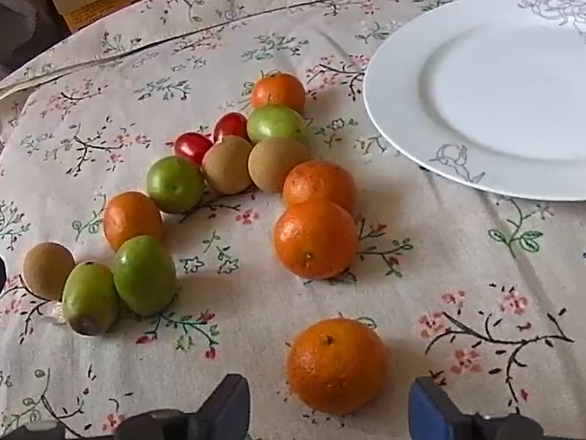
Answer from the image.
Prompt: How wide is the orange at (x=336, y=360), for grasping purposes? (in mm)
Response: 34

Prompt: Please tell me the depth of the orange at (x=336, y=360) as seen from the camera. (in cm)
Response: 18.2

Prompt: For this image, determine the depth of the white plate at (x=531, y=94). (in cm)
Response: 28.5

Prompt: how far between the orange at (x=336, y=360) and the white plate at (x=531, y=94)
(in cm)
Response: 19.2

